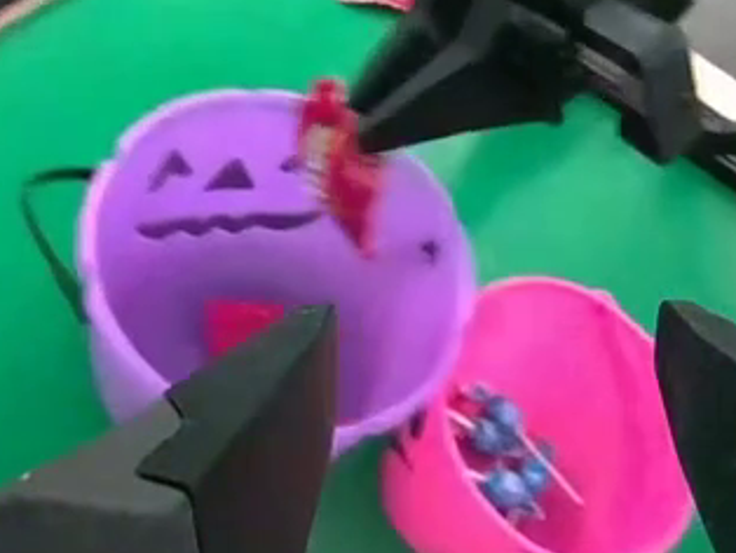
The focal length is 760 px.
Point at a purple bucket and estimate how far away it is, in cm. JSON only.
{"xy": [207, 228], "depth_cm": 43.9}
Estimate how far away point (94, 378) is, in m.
0.39
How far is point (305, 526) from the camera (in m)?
0.09
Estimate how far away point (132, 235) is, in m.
0.39
